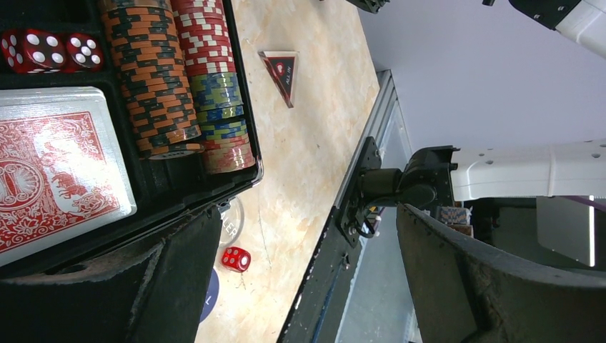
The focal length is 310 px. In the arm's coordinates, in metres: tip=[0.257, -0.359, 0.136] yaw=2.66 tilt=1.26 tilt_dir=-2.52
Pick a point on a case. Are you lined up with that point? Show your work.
Case: at (179, 207)
Where the gripper would land, going straight down: (161, 212)
Gap right in the image ≈ -0.016 m (as if seen from straight overhead; perspective puts the point's pixel right of the landing spot)
Gap up in the image ≈ 0.003 m
Image right, in the arm's axes = (cos(yaw), sin(yaw)) = (cos(2.66), sin(2.66)) = (-0.886, 0.463)
Image up, in the arm's axes = (-sin(yaw), cos(yaw)) = (-0.463, -0.886)
Move = gap right · image right + gap up · image up = -0.016 · (-0.886, 0.463) + 0.003 · (-0.463, -0.886) = (0.013, -0.010) m
New position = tip + move = (0.257, -0.359) + (0.013, -0.010) = (0.270, -0.369) m
Length of the move = √(0.013² + (-0.010)²) = 0.016 m
Lined up (within 0.02 m)? 0.016 < 0.02, so yes
